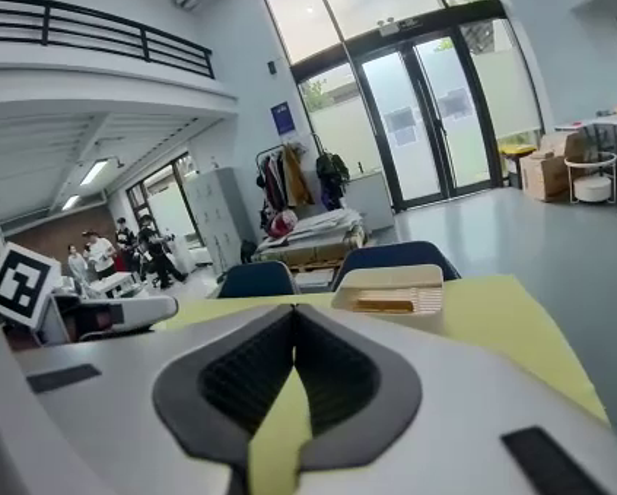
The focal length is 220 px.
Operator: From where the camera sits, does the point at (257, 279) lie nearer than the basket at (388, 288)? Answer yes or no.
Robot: no
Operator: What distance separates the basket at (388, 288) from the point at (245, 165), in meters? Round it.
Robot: roughly 3.6 m
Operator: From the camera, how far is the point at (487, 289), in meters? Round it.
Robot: I'd estimate 0.5 m.
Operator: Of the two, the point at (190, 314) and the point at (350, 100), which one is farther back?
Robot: That's the point at (350, 100).
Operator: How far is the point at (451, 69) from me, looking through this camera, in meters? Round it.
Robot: About 2.2 m from the camera.
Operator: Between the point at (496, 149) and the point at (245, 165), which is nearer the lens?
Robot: The point at (496, 149).
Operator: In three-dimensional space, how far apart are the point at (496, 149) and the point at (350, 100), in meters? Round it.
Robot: Close to 2.3 m.
